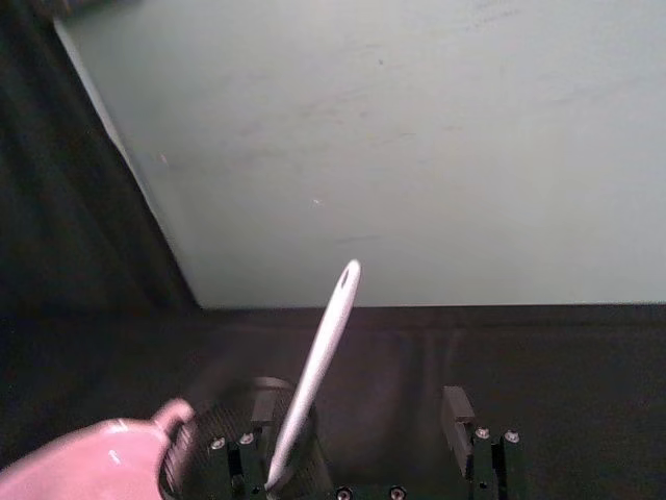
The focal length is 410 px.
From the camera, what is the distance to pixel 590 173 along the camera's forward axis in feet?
2.023

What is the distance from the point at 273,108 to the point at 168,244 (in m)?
0.436

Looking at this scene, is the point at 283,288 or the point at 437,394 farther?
the point at 283,288

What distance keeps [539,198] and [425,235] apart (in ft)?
0.655

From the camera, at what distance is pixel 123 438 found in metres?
0.325

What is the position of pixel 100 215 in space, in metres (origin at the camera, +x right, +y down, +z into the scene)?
(-0.508, -0.077, 0.891)

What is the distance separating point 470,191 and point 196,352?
496 millimetres

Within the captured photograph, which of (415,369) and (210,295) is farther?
(210,295)

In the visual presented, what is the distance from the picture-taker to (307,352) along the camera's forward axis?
1.460 feet

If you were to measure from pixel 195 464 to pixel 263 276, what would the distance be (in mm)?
691

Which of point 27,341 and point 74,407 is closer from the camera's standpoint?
point 74,407

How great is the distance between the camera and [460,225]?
725mm

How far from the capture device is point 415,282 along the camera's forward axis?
0.814 meters

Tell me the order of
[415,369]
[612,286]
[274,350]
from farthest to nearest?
[612,286]
[274,350]
[415,369]

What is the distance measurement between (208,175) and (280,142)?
19.1 cm

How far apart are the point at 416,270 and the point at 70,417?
1.943 ft

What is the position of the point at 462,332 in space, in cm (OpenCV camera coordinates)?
(12.9, 8.2, 40.7)

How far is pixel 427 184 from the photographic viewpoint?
70.8 centimetres

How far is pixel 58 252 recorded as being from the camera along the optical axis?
0.859m

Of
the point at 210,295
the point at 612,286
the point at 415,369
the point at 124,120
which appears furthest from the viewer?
the point at 210,295

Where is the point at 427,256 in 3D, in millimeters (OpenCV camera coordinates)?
(179, 12, 778)

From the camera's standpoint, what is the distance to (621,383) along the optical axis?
1.025 feet

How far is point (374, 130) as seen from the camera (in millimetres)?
693
